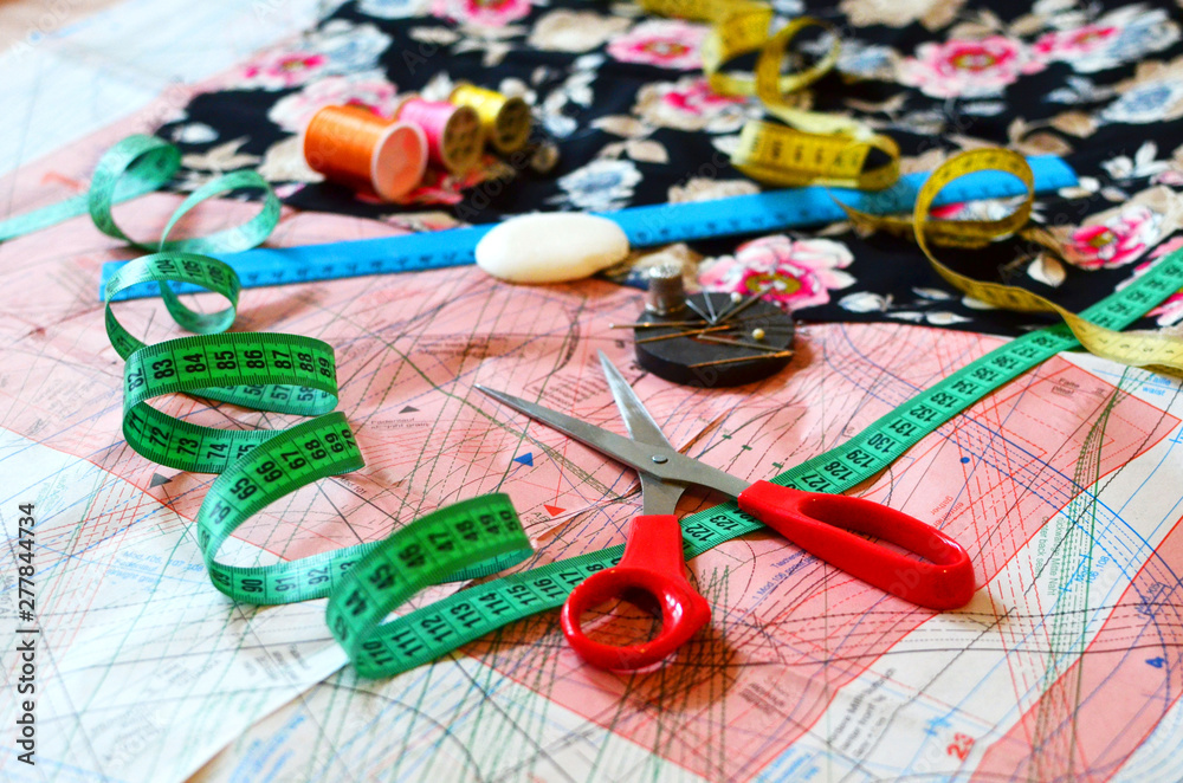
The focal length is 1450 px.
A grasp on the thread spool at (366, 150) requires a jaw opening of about 34 mm.
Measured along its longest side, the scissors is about 157 mm.
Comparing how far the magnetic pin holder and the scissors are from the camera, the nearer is the scissors.
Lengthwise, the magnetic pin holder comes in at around 58 mm.
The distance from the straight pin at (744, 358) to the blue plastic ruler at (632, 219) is 125 mm.
